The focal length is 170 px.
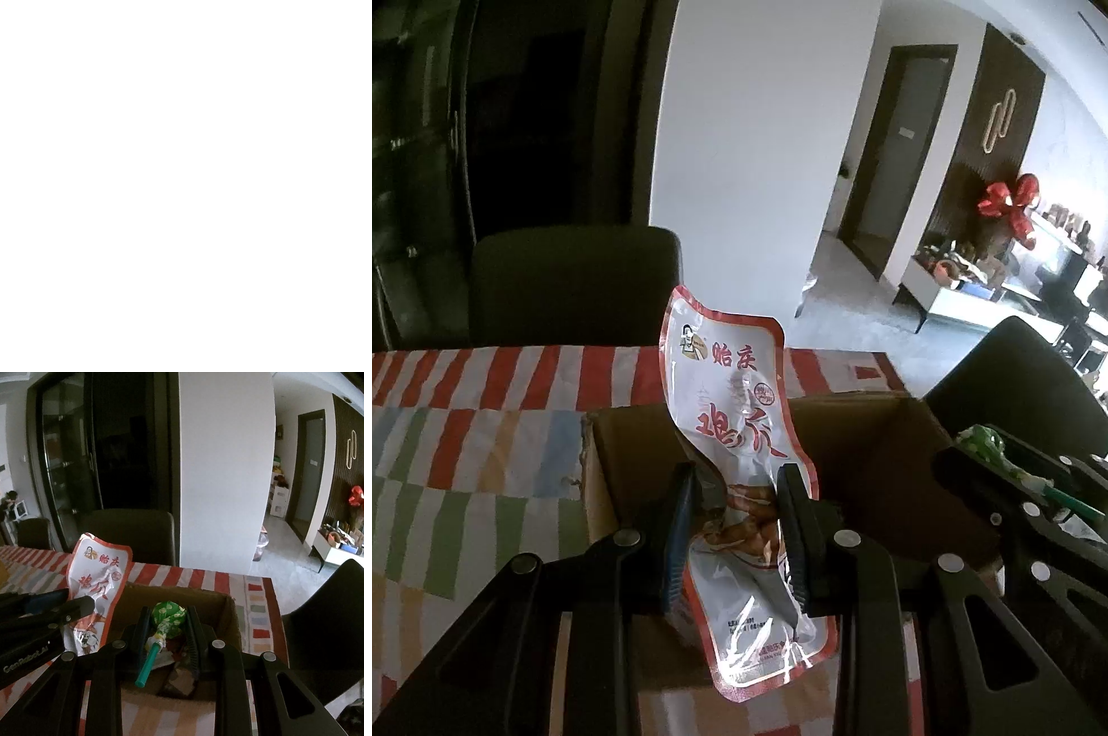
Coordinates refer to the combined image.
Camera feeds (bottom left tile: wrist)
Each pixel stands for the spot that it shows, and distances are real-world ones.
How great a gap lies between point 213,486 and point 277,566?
122.8 cm

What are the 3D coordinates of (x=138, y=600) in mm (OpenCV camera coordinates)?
(-65, 71, 251)

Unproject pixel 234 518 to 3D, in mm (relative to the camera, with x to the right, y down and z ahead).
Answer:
(377, -253, 1182)

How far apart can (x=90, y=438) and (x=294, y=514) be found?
3.337 metres

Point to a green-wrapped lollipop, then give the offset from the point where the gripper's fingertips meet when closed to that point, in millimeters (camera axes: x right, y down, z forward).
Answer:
[169,619], offset (2, -5, -25)

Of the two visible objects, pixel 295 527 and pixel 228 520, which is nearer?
pixel 228 520

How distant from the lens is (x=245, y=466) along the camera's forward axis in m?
0.960

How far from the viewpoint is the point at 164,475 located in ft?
4.045

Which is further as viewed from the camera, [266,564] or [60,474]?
[266,564]

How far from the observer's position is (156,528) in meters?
0.592

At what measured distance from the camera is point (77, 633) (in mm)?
122

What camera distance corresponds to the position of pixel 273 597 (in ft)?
1.342

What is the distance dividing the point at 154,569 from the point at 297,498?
3.235 m

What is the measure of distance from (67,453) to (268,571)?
2.303 metres

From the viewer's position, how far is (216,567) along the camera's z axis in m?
1.441

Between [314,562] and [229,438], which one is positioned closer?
[229,438]

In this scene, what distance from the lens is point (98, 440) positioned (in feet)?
3.606

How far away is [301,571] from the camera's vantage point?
166.7 centimetres
